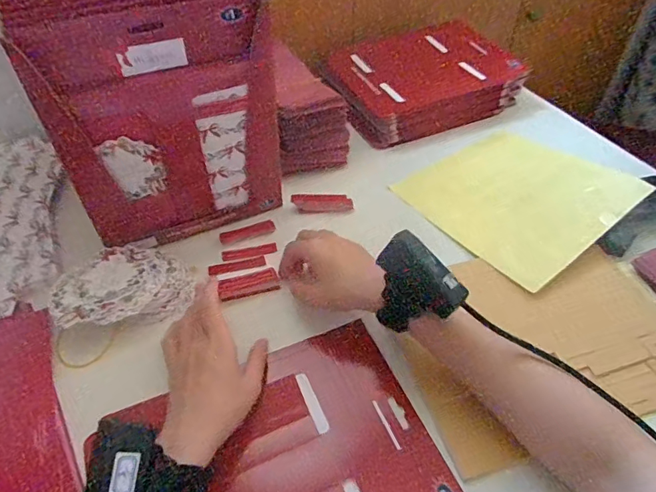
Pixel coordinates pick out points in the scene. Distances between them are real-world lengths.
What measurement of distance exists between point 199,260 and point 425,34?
52.7 centimetres

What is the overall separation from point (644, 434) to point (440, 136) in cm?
45.8

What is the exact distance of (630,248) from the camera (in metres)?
0.49

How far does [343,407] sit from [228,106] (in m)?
0.29

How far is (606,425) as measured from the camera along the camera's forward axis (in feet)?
1.06

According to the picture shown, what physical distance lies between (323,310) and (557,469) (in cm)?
21.6

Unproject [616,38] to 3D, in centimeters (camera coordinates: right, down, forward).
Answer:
(74.7, -53.9, 119.5)

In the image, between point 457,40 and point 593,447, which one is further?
point 457,40

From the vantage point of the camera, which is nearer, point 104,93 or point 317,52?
point 104,93

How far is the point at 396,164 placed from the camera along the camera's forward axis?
2.039 ft

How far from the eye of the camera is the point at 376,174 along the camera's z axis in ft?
2.00

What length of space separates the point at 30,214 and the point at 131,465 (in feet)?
1.19

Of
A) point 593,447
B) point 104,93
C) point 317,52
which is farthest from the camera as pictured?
point 317,52

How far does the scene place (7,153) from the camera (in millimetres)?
592

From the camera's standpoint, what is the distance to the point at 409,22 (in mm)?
754

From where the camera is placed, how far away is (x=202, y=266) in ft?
1.63

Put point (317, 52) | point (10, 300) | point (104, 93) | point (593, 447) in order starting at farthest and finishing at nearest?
point (317, 52), point (10, 300), point (104, 93), point (593, 447)

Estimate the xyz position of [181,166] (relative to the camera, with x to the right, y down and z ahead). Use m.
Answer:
(-0.144, -0.078, 0.454)

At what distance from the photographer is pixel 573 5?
1.21 metres

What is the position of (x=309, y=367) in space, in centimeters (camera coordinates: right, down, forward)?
(-1.7, 11.0, 41.8)

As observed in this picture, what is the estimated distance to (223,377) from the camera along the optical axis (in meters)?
0.38

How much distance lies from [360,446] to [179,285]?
231 mm

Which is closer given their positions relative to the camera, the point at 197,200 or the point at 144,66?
the point at 144,66
